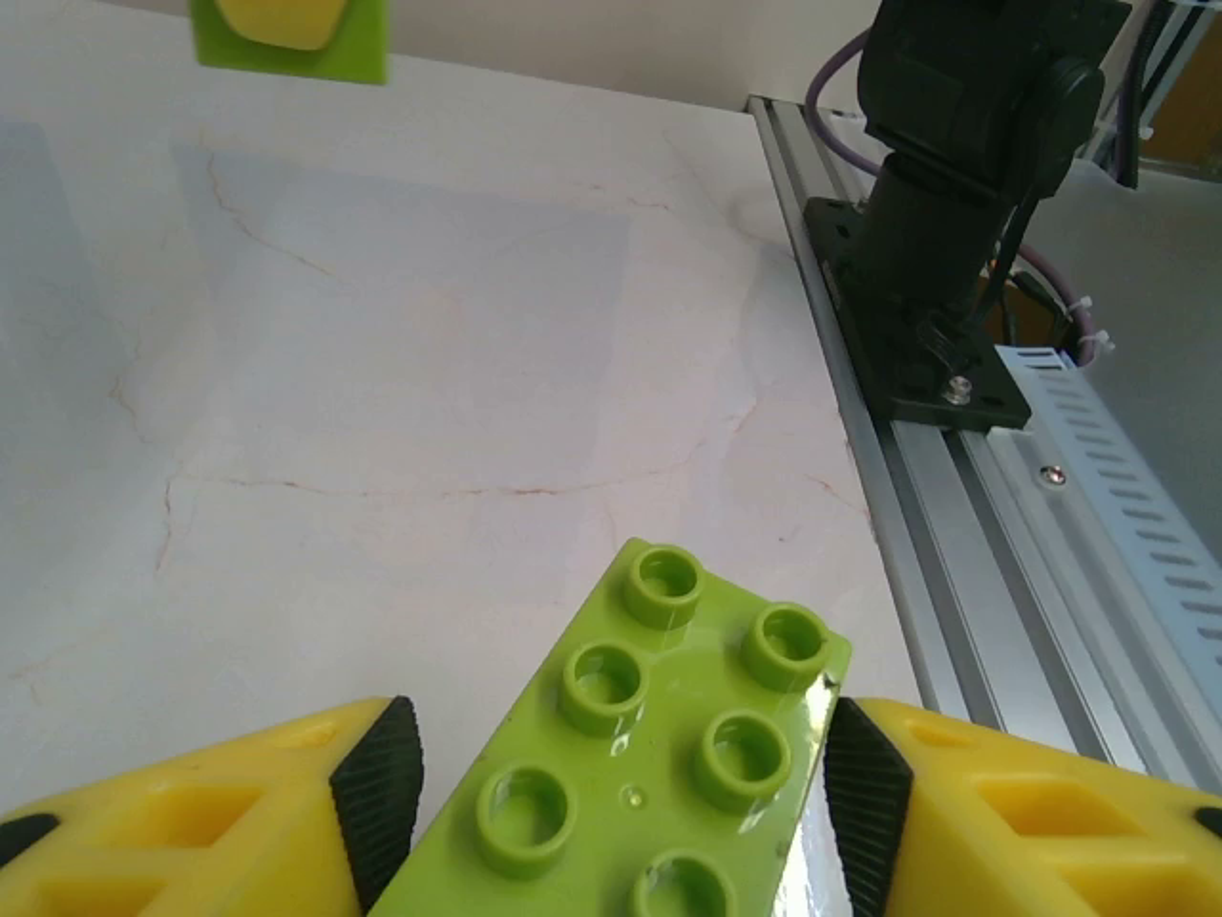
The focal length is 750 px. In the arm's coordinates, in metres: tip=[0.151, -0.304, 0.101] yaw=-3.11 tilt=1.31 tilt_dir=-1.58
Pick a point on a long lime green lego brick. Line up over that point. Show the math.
Long lime green lego brick: pixel (638, 788)
Where the gripper would land: (624, 736)
Gap right in the picture ≈ 0.000 m
Gap up in the picture ≈ -0.013 m
Picture right, in the arm's axes = (cos(yaw), sin(yaw)) = (cos(-3.11), sin(-3.11)) = (-1.000, -0.032)
Picture up, in the arm's axes = (-sin(yaw), cos(yaw)) = (0.032, -1.000)
Move = gap right × picture right + gap up × picture up = 0.000 × (-1.000, -0.032) + (-0.013) × (0.032, -1.000) = (0.000, 0.013) m
Target = tip + move = (0.151, -0.304) + (0.000, 0.013) = (0.151, -0.291) m
Length of the move = √(0.000² + 0.013²) = 0.013 m
Already lined up (within 0.02 m)? 0.013 < 0.02, so yes
